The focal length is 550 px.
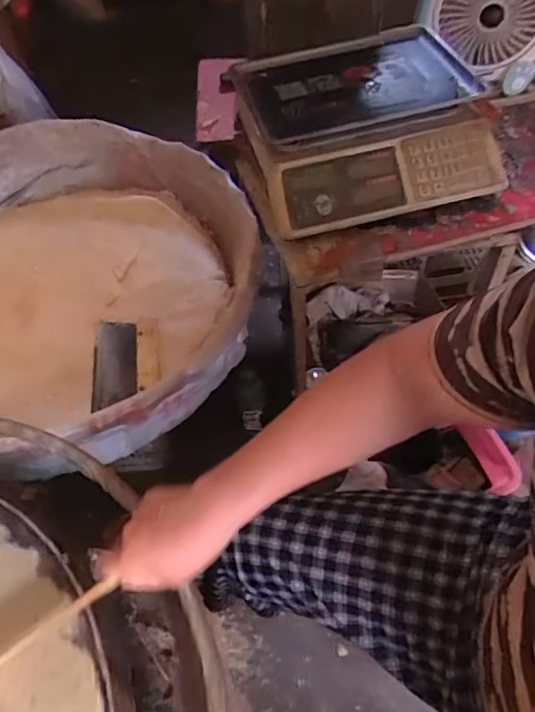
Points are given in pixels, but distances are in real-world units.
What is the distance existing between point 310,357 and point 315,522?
0.51 m

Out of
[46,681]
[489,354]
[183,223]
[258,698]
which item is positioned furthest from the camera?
[183,223]

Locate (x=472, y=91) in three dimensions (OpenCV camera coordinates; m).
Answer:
(0.281, -0.361, 0.749)

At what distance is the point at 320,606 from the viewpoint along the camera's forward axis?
606mm

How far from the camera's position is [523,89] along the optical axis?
98.6cm

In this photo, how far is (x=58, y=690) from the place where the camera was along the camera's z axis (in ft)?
1.57

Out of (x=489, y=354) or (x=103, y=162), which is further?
(x=103, y=162)

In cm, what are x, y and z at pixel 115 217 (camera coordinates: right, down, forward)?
(-31.9, -29.2, 115.2)

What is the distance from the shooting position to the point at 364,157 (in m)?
0.75

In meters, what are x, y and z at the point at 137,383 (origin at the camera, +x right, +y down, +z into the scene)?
(-0.226, 0.048, 0.951)

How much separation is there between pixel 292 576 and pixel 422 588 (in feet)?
0.47

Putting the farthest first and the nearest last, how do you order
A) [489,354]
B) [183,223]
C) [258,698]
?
[183,223]
[258,698]
[489,354]

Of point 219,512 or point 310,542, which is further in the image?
point 310,542

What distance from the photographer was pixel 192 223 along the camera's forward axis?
3.773 ft

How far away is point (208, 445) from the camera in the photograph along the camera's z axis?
47.84 inches

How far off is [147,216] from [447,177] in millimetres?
639

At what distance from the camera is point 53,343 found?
98.9 centimetres

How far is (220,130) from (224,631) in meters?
1.00

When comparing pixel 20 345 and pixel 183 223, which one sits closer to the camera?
pixel 20 345

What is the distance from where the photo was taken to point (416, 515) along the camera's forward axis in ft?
1.95

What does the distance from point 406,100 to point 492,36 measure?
0.966 feet

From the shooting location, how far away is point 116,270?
1.06 m

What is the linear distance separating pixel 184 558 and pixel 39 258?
2.547 feet
